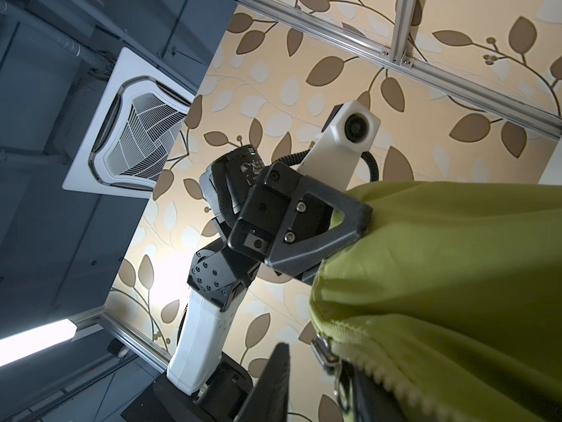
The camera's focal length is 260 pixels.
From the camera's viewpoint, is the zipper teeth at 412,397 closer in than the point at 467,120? yes
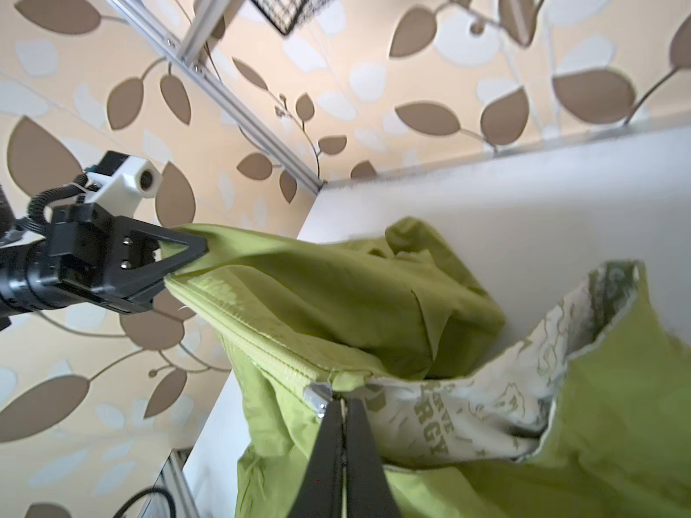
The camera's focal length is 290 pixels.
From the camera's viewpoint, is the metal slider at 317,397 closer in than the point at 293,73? yes
